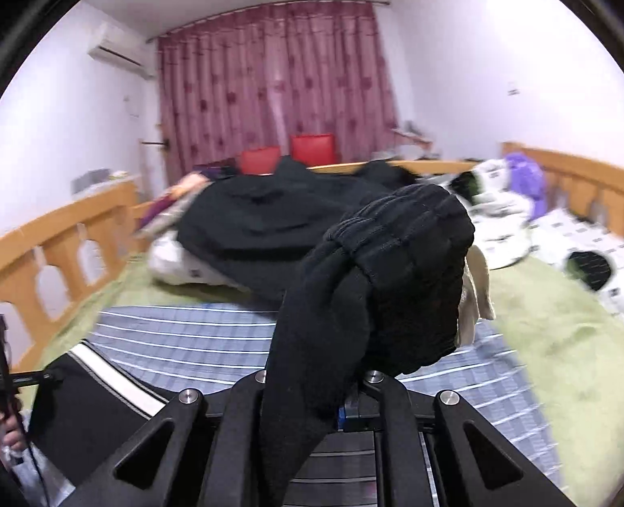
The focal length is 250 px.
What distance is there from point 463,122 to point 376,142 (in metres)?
0.99

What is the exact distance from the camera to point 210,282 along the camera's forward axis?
2.070ft

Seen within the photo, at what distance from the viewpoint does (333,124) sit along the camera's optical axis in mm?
2138

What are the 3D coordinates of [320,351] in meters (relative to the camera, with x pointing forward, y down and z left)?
(0.073, 0.030, -0.002)

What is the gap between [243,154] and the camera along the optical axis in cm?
210.1

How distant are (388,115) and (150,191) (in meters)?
2.45

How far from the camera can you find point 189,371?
0.37m

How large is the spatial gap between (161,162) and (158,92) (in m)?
0.82

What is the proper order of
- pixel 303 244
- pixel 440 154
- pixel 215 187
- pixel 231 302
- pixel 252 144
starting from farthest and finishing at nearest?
pixel 252 144 > pixel 440 154 > pixel 215 187 > pixel 231 302 > pixel 303 244

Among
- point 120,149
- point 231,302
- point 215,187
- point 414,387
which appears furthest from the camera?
point 120,149

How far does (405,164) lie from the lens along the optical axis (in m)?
0.97

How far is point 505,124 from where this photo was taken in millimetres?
958

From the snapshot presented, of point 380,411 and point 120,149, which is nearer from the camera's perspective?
point 380,411

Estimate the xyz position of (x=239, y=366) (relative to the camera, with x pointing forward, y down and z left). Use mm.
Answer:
(384, 194, 127)

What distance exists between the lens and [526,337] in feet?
1.03

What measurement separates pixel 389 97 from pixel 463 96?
0.95m

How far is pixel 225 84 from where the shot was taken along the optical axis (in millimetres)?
1895

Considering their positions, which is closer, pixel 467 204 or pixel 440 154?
pixel 467 204

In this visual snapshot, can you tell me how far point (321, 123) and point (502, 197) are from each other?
1851 millimetres

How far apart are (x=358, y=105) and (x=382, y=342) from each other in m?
2.52

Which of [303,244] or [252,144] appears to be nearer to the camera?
[303,244]

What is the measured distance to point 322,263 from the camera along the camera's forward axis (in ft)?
0.28

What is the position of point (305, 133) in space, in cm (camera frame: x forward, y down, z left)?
(214.4, -113.1, 6.9)
